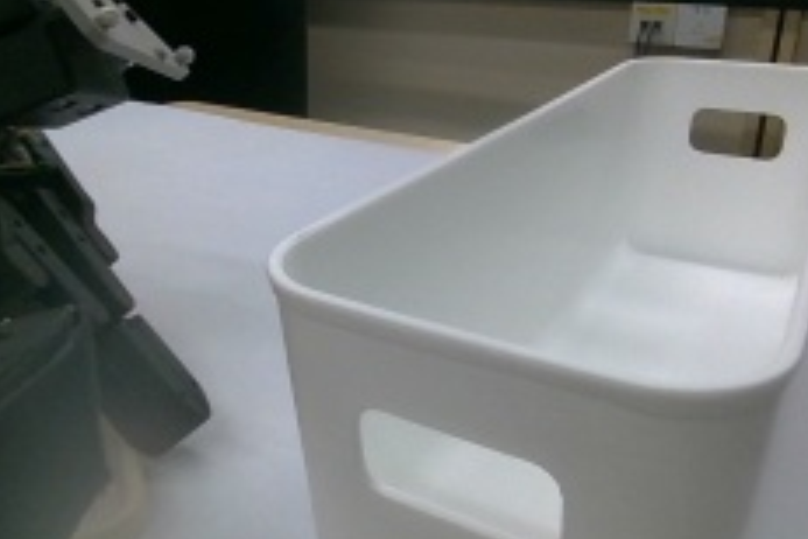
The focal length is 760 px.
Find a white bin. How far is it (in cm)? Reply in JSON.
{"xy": [543, 309], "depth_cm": 30.2}
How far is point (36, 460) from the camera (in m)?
0.073
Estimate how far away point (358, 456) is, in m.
0.151
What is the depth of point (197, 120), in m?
0.646
